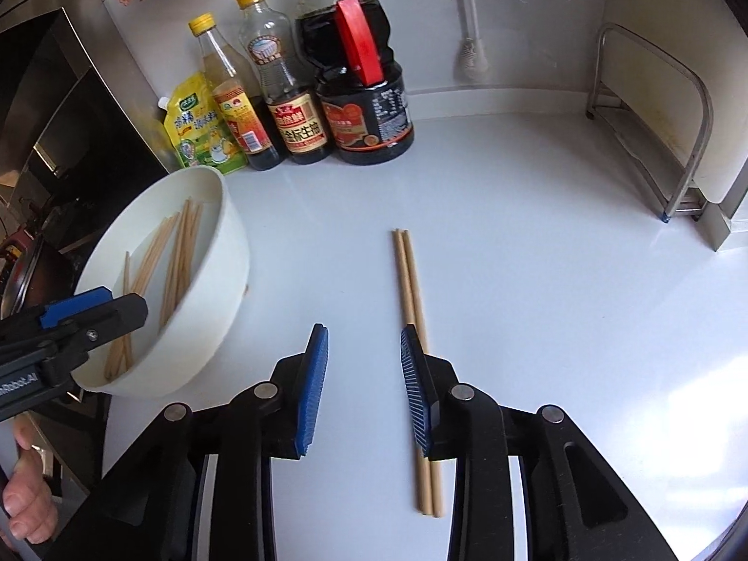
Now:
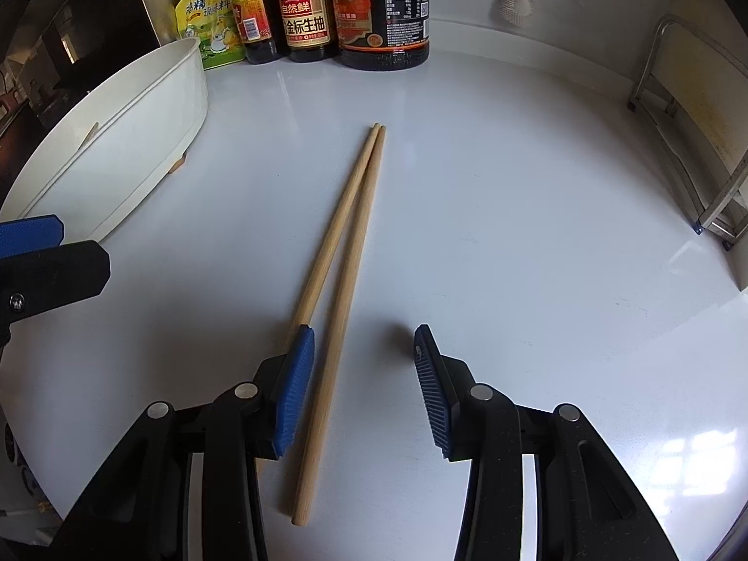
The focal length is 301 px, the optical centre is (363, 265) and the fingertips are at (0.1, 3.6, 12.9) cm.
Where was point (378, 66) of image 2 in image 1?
[376, 158]
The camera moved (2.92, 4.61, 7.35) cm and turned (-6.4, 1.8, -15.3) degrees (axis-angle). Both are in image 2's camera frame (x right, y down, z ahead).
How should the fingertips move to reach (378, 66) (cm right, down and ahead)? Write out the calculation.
Match in image 1: (376, 158)
Lens distortion: too large to triangulate
Depth by eye: about 25.5 cm
Right of the camera: about 1.5 cm
Down from the camera: about -20.2 cm
Offset = (right, down, depth) - fingertips = (1.5, -20.2, 25.5) - (0.1, 3.6, 12.9) = (1.4, -23.8, 12.6) cm
Is that point where the fingertips would close? no
